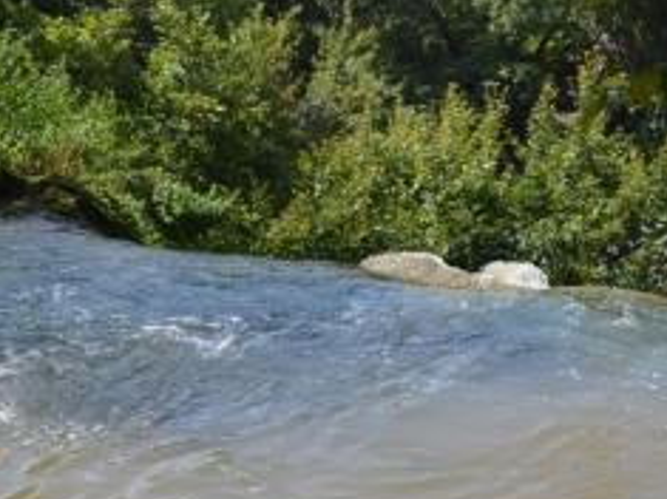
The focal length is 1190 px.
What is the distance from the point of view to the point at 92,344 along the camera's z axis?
7963 millimetres

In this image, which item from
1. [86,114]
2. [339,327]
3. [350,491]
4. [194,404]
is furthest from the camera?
[86,114]

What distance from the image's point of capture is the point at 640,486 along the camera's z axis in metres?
5.83

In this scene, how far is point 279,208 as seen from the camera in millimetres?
17488

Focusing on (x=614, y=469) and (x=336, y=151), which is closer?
(x=614, y=469)

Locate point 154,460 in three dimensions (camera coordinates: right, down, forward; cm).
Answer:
(-91, 107, 594)

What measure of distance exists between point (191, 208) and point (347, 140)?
4.11 metres

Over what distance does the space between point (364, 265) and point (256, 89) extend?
6.40m

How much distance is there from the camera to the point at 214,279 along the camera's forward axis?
34.3ft

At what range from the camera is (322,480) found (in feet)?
18.8

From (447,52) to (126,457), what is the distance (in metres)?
32.6

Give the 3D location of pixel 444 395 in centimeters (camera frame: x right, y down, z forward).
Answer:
(68, 90, 730)

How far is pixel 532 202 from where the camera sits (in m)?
17.2

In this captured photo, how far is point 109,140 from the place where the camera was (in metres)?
15.3

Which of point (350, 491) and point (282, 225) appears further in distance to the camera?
point (282, 225)

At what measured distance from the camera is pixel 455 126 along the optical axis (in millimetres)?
18007

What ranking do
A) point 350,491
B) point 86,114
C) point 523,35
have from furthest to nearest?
point 523,35 → point 86,114 → point 350,491

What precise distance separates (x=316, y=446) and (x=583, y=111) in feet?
11.6

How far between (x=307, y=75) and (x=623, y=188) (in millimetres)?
16383

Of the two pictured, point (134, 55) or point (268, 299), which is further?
point (134, 55)

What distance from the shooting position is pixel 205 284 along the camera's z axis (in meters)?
10.2

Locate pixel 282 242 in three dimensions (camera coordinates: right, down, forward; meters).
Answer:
(-0.69, -0.09, 15.87)

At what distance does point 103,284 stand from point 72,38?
8.75 m
